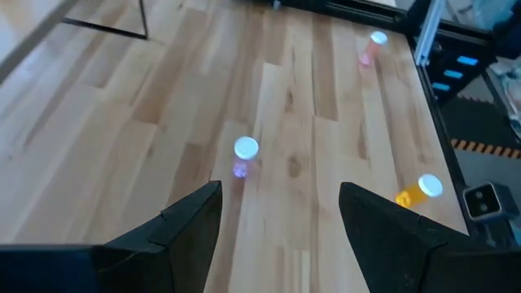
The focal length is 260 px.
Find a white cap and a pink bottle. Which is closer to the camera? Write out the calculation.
White cap: at (247, 146), depth ≈ 30.2 cm
Pink bottle: at (378, 37), depth ≈ 47.7 cm
Comparison: 30.2 < 47.7
Closer to the camera: white cap
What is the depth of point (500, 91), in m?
2.034
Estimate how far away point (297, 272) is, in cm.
30.3
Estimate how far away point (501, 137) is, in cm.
173.4
